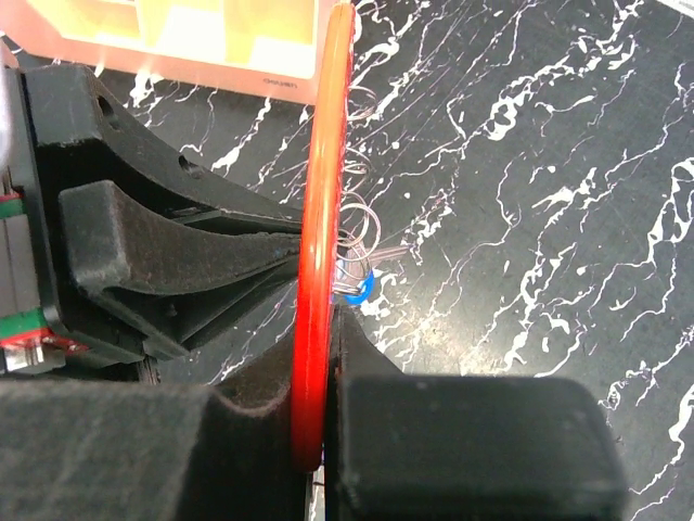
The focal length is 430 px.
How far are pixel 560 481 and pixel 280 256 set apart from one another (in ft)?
0.40

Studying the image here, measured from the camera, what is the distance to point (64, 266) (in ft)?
0.27

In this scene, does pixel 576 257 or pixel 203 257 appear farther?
pixel 576 257

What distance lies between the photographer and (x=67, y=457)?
34 millimetres

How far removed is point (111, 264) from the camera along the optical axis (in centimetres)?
8.1

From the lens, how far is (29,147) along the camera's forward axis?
0.274ft

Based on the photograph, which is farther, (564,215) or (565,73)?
(565,73)

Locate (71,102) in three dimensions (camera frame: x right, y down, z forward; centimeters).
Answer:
(-5.9, -3.4, 8.9)

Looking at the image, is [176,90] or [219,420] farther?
[176,90]

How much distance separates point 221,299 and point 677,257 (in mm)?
364

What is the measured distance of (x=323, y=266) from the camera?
83 mm

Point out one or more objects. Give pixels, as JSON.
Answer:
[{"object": "key", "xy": [361, 287]}]

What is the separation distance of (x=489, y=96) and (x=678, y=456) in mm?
325

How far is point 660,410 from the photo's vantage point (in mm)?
319

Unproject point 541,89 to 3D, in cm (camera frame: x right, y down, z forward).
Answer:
(17.5, -15.8, 38.2)

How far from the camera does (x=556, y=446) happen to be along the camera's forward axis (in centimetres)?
3.6

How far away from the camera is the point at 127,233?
8.6cm
